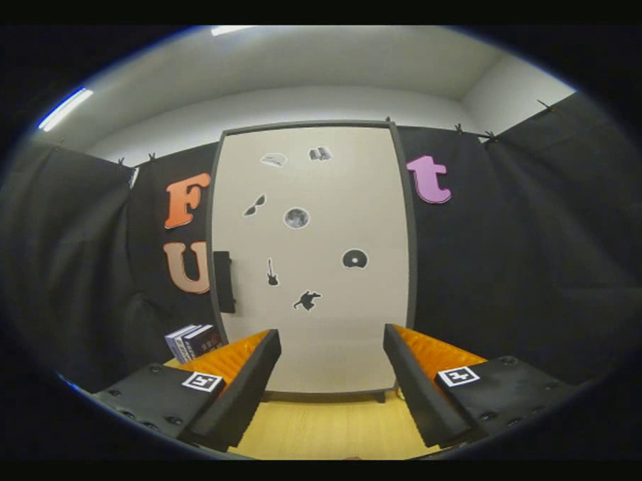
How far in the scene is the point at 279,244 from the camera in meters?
0.425

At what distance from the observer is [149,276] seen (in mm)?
993

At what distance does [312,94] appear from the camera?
145.3cm

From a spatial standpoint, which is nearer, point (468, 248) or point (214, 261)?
point (214, 261)

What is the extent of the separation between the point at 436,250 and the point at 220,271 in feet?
2.822

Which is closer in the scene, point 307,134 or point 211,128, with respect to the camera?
point 307,134

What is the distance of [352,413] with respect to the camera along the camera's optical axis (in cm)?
48.5

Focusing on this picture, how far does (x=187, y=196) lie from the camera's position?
1042 mm

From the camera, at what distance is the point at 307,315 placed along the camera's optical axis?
0.413 metres

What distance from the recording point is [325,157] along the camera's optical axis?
448 millimetres

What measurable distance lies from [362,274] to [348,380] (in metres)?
0.271

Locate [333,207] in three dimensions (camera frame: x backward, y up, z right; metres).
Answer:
(-0.433, 0.072, 0.022)

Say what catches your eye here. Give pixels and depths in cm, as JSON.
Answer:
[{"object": "books", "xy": [192, 340], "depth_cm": 57.8}, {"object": "dark upright handle", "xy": [222, 282], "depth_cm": 39.7}, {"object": "cabinet door", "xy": [312, 271], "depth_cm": 41.9}]

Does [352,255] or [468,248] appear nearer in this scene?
[352,255]

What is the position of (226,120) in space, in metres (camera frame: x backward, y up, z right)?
(-1.382, 1.010, -0.690)

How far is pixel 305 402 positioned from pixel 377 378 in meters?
0.328

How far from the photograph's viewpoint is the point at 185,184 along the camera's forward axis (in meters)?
1.056

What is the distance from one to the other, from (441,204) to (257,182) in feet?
2.699
